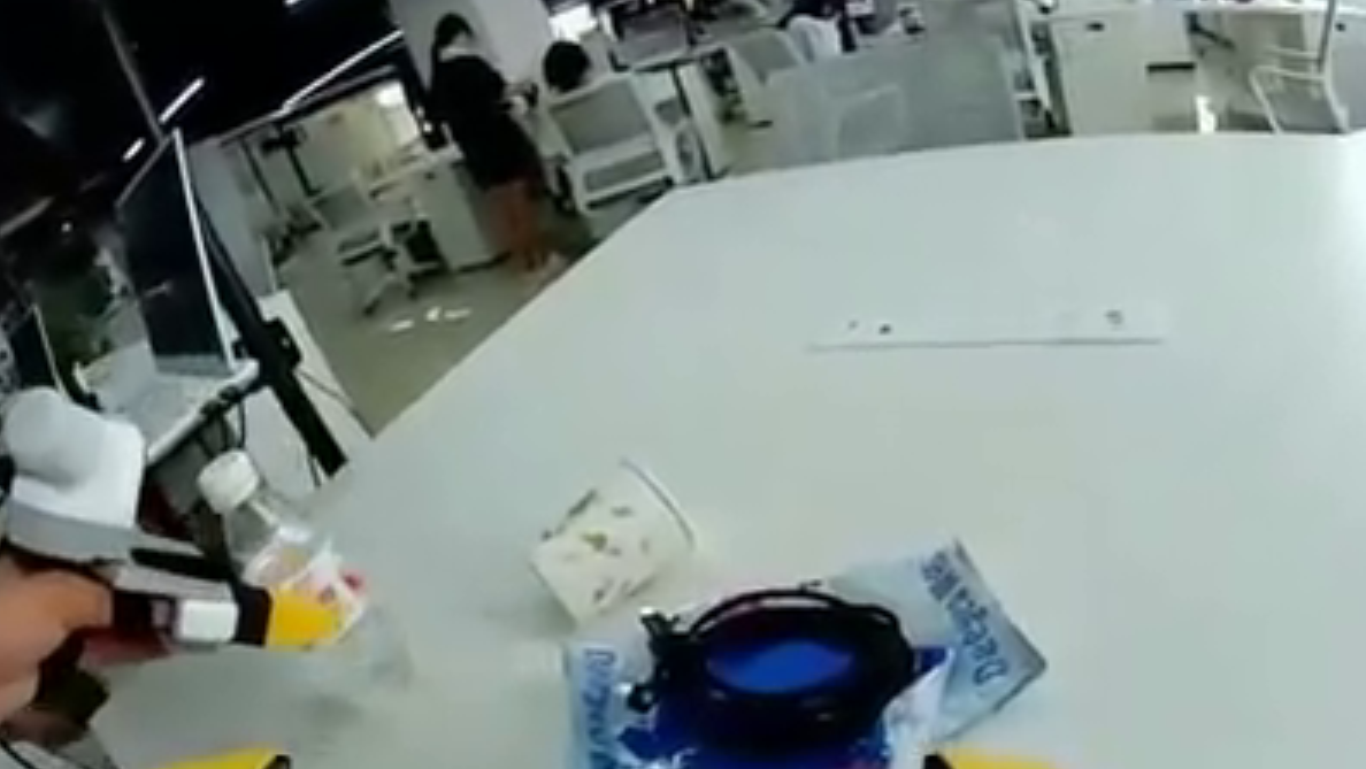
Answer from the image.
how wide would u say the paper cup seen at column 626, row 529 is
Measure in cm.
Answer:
8.4
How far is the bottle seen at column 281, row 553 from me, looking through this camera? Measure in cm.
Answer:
35.8
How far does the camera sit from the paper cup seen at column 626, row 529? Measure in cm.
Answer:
39.7
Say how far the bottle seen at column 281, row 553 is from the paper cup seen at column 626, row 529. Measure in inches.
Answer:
7.4
